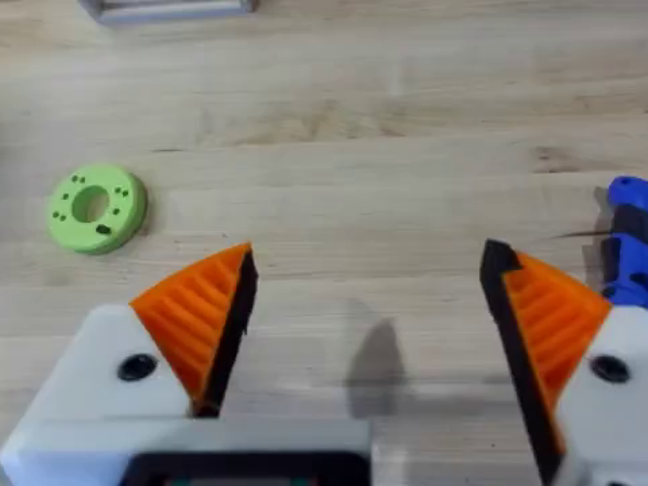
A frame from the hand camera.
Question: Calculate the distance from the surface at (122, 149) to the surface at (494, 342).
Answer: 404 mm.

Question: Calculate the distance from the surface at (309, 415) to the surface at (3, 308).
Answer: 308 mm.

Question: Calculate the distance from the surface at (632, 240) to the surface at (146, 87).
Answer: 485 mm.

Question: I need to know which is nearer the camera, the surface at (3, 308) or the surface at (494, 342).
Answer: The surface at (494, 342).

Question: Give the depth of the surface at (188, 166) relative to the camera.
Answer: 495 mm.

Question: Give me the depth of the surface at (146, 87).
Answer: 535 mm.

